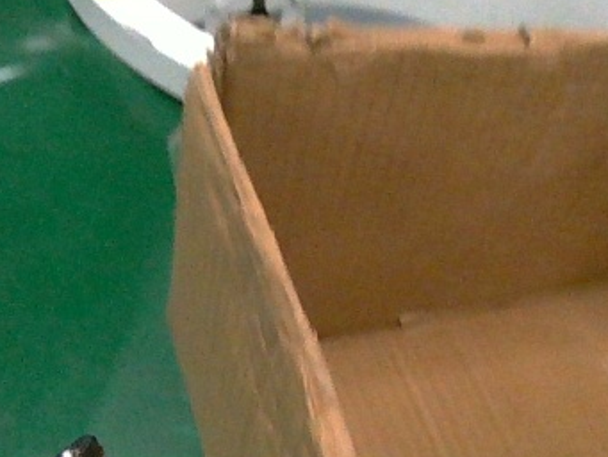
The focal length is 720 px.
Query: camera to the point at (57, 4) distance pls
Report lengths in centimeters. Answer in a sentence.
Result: The picture puts the point at (57, 4) at a depth of 61.3 cm.
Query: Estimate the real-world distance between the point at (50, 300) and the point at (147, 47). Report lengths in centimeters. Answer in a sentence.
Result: The point at (50, 300) and the point at (147, 47) are 21.4 cm apart.
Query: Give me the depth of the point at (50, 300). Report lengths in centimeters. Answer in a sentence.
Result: Along the camera's viewing axis, the point at (50, 300) is 40.9 cm out.
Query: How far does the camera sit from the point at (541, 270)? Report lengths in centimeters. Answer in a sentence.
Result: The distance from the camera to the point at (541, 270) is 42.9 cm.
